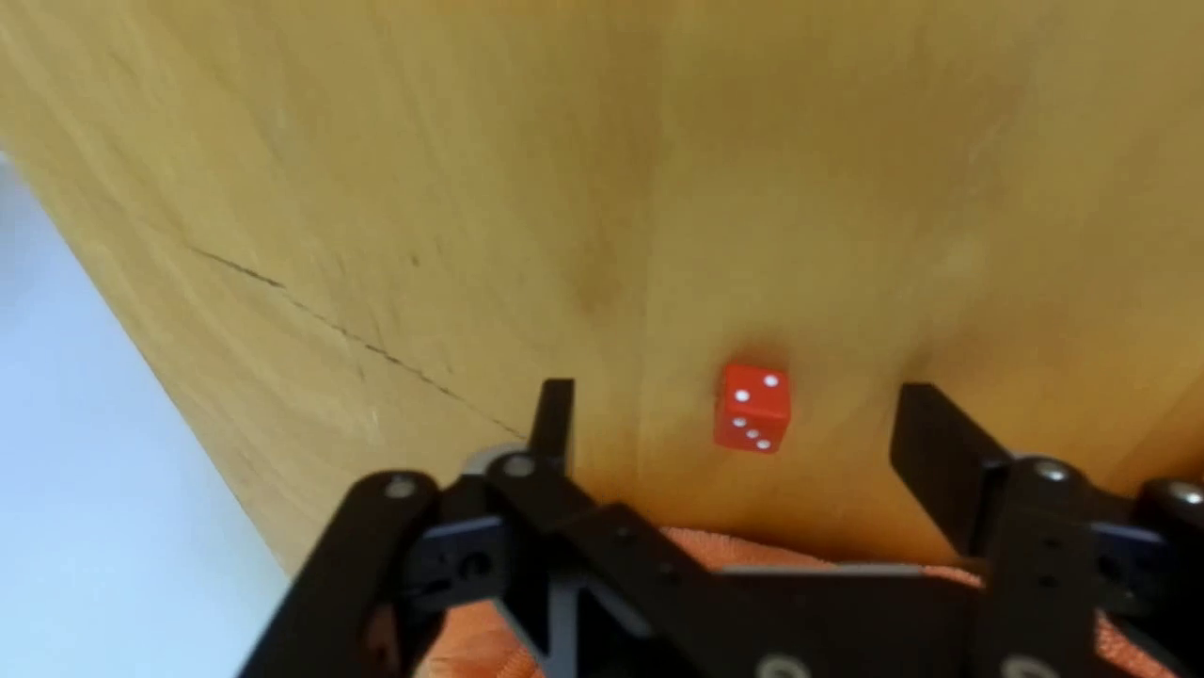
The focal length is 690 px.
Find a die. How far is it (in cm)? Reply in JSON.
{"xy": [752, 409], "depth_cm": 16.6}
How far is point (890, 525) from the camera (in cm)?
21.2
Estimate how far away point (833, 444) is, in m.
0.188
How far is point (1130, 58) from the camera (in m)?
0.112
